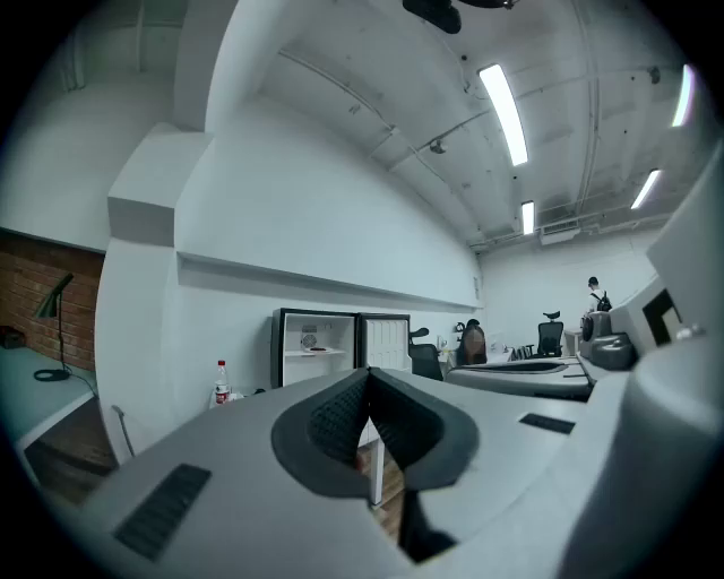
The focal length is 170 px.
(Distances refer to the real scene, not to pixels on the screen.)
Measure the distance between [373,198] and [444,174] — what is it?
1.36 metres

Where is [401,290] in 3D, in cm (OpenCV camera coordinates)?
(36.6, 2.2, 164.9)

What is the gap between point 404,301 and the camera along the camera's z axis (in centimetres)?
189.9

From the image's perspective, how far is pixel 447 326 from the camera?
2569 millimetres

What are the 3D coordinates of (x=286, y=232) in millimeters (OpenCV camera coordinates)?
(-474, -343, 974)

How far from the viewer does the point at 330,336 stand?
3.424 feet

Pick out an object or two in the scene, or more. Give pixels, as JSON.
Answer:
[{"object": "ceiling lights", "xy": [507, 113]}]

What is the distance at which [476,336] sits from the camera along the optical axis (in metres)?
1.16

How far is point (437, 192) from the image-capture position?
230.3cm

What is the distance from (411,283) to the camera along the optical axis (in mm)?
1783

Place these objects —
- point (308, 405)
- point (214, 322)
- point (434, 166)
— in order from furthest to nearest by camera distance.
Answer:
point (434, 166)
point (214, 322)
point (308, 405)

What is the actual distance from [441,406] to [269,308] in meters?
1.11

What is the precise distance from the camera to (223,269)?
824 millimetres

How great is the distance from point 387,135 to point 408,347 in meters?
2.02

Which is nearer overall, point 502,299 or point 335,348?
point 335,348

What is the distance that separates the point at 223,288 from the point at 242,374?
19.83 inches

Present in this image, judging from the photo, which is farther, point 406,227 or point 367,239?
point 406,227

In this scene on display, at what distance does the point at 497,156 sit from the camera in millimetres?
1646
